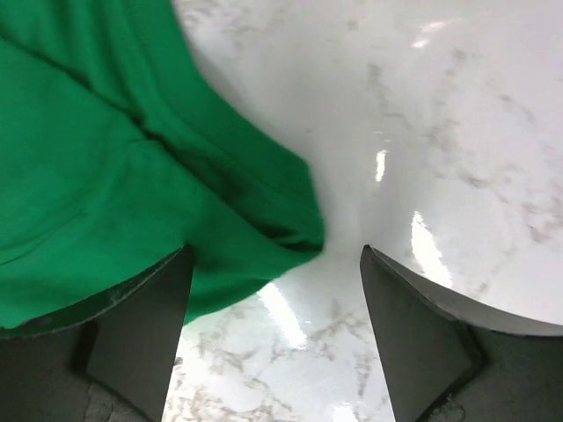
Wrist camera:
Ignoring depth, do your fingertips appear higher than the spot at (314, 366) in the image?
Yes.
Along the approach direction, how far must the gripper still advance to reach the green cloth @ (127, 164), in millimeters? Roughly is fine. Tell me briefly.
Approx. 35mm.
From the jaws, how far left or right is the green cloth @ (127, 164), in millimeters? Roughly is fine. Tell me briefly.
Maybe 66mm to the left.
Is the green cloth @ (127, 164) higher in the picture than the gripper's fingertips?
Yes.
